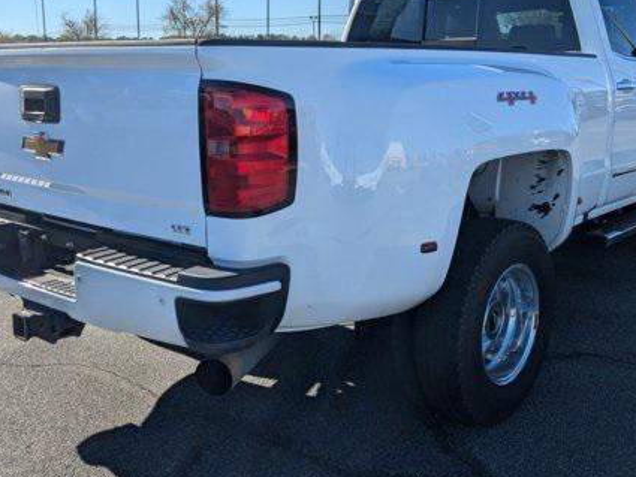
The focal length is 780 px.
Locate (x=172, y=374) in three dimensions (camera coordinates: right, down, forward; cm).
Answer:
(-76, 71, 411)

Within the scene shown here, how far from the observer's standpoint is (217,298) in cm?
245

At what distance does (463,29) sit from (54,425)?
3419 mm

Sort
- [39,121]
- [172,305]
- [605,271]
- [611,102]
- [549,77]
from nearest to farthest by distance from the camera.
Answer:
[172,305], [39,121], [549,77], [611,102], [605,271]

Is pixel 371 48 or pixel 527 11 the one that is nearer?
pixel 371 48

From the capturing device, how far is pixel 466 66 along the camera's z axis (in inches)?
123

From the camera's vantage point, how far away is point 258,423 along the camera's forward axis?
3.57 m

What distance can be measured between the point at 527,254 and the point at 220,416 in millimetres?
1591

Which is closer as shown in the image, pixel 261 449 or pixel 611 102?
pixel 261 449

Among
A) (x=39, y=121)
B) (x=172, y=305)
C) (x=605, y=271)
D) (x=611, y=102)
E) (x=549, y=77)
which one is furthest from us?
(x=605, y=271)

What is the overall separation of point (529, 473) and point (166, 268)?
167cm

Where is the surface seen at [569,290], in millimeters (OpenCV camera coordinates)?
(1756, 365, 5439)

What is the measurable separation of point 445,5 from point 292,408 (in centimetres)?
293

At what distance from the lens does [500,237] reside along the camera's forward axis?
10.9 feet

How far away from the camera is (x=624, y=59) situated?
466cm

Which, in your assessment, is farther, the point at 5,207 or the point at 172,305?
the point at 5,207

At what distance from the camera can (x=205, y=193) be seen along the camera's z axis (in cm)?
258

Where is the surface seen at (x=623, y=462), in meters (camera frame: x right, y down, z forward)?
(1.25, 0.92, 3.21)

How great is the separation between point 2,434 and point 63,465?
43 cm

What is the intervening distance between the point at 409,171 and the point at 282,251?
0.56 meters

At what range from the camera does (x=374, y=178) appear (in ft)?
8.84

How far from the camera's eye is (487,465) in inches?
126

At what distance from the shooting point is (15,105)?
324 cm
